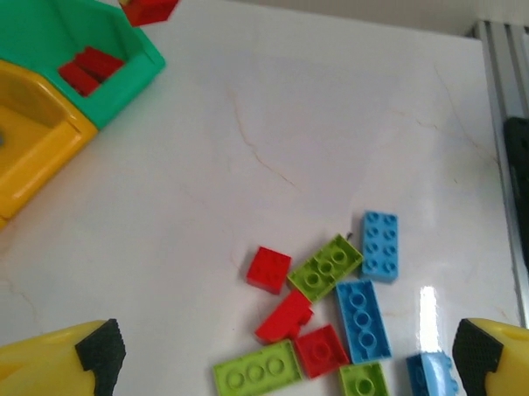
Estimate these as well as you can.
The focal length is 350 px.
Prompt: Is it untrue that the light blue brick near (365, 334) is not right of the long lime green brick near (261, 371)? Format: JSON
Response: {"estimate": "yes"}

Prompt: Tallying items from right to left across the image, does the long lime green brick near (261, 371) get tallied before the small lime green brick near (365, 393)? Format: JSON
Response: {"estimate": "no"}

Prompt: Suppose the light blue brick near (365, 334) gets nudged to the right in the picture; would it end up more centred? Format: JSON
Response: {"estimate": "no"}

